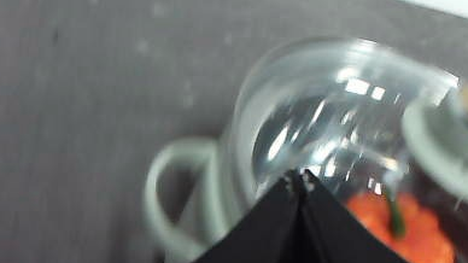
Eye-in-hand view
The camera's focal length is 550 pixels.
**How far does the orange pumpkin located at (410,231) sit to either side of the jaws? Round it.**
7 cm right

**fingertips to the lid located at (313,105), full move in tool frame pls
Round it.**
1 cm right / 8 cm down / 23 cm forward

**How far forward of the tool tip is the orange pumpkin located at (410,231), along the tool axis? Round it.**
16 cm

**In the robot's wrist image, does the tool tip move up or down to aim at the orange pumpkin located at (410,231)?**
down

